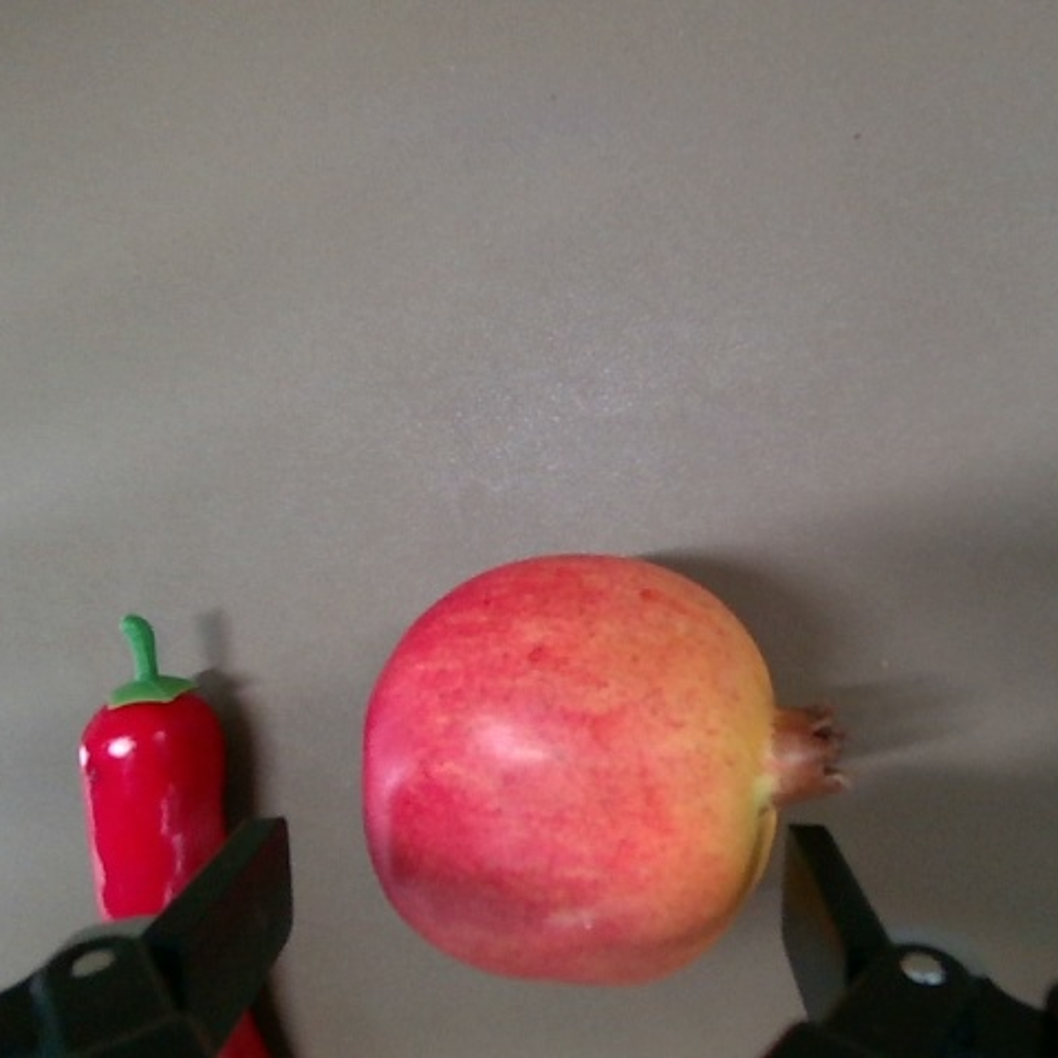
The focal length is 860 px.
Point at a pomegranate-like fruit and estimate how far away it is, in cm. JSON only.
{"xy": [583, 750], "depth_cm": 12.8}
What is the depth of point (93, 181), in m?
0.232
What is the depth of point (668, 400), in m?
0.193
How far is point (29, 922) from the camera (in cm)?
25.3
